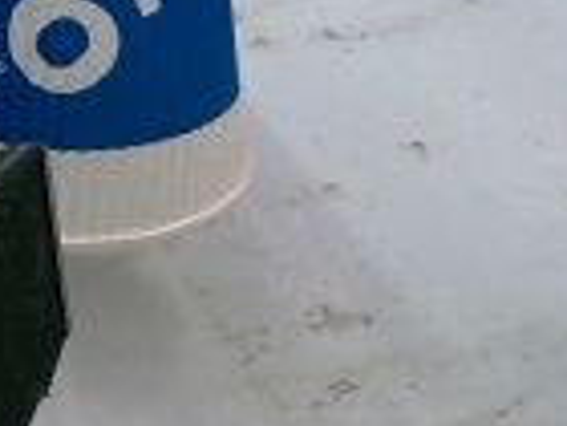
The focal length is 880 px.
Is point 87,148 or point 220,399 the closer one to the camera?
point 87,148

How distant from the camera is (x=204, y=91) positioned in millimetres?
197

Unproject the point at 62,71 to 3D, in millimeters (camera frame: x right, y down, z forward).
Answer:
(-45, -29, 182)

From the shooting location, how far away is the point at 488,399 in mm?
253

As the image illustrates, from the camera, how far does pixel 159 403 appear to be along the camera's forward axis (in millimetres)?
254

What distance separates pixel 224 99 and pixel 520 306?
13.7 centimetres

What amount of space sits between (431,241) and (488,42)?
0.606ft

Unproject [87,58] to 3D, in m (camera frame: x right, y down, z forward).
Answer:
(-0.040, -0.031, 0.182)

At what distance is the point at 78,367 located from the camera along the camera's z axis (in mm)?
267

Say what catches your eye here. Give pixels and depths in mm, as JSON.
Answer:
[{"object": "cup", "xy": [78, 18], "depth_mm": 179}]

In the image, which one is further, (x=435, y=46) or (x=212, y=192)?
(x=435, y=46)

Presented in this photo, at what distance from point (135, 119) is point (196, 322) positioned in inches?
4.30

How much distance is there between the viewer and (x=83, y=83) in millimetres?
183

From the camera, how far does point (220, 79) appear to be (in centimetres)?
20.1

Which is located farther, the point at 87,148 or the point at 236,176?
the point at 236,176

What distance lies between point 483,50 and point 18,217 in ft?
1.278

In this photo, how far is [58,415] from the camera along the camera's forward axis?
9.87 inches

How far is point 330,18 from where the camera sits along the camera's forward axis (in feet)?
1.608
